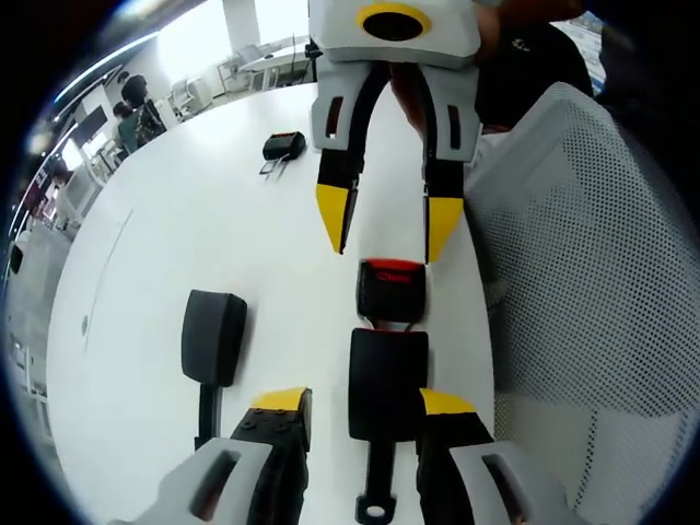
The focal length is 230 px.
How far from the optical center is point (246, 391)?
0.152 metres

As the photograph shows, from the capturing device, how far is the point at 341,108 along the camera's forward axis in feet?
0.357

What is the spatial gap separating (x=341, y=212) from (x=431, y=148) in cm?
6.7

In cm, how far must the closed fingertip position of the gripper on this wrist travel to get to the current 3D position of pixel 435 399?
4.0

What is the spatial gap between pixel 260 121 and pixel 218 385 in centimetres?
43.7

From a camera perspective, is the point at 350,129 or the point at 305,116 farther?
the point at 305,116

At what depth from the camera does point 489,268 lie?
0.203 m

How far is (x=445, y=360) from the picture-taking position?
0.159m

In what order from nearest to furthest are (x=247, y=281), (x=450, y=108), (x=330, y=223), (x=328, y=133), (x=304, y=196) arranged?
(x=450, y=108) → (x=328, y=133) → (x=330, y=223) → (x=247, y=281) → (x=304, y=196)

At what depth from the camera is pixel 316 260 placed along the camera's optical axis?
7.83 inches

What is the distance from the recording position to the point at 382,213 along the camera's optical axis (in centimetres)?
22.0

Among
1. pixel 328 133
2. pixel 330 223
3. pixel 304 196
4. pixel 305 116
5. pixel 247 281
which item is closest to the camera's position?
pixel 328 133

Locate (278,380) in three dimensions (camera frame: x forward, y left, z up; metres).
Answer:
(0.156, 0.062, -0.077)

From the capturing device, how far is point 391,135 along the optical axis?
288 millimetres

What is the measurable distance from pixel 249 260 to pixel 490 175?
0.844 ft

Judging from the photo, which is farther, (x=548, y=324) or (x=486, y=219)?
(x=486, y=219)

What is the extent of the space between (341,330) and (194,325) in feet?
0.391

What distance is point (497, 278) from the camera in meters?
0.194

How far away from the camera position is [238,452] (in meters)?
0.047

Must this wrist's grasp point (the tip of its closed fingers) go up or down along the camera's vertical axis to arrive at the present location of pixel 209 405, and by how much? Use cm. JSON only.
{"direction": "down", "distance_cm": 4.4}

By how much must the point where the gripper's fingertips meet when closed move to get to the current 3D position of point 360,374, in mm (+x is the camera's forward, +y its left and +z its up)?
(17, 4, 0)

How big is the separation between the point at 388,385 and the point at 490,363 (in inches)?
3.57

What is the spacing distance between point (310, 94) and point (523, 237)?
508 mm

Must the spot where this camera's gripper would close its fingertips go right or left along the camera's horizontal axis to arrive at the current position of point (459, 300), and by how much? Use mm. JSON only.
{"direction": "right", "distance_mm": 79}

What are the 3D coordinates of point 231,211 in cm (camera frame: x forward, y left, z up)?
(23.2, 15.0, 7.8)

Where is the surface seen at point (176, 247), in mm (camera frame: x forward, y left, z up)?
(215, 224, 37)

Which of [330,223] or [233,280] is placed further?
[233,280]
